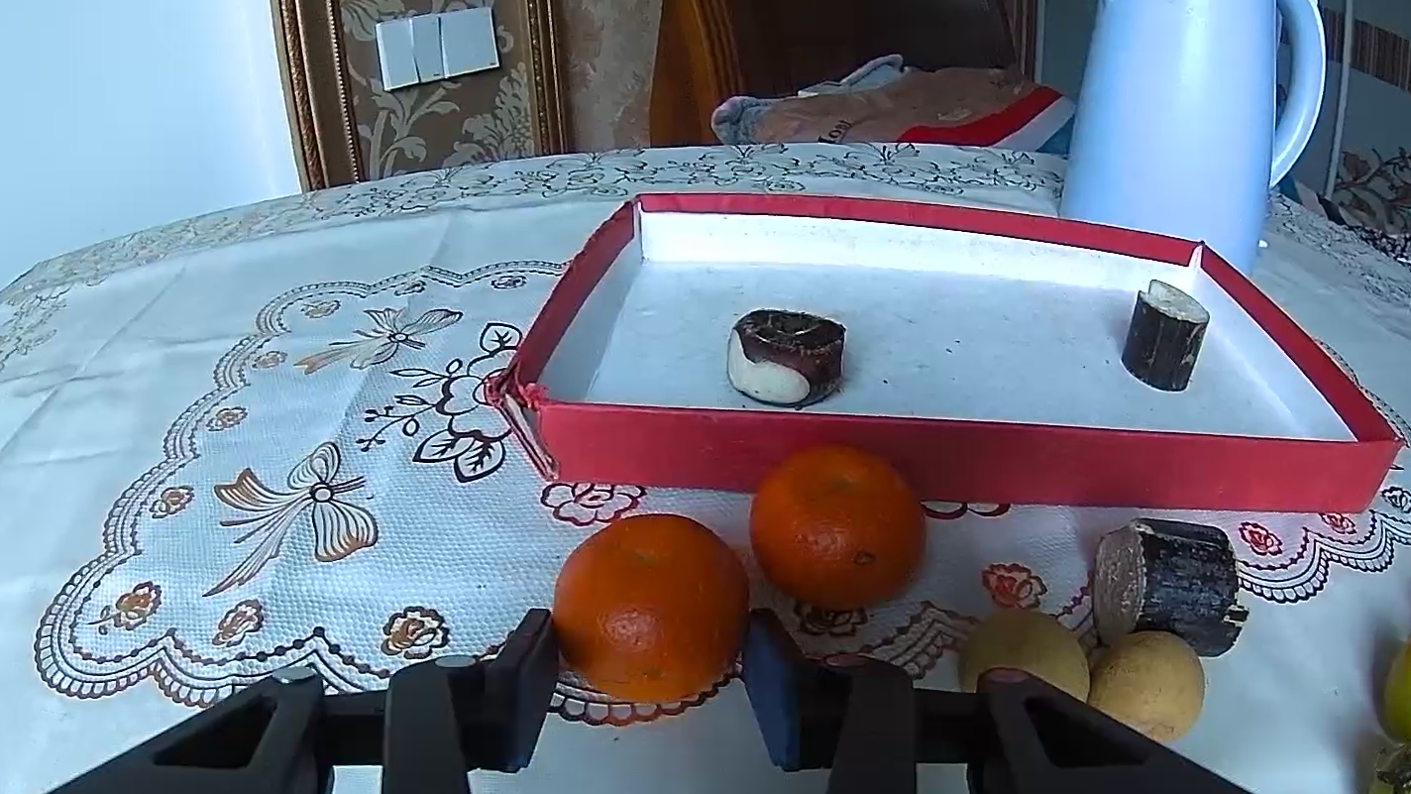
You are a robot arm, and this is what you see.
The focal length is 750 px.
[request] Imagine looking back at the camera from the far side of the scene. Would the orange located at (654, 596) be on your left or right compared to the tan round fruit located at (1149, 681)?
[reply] right
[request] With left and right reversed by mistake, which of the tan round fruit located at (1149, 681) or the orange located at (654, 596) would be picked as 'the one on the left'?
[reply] the tan round fruit
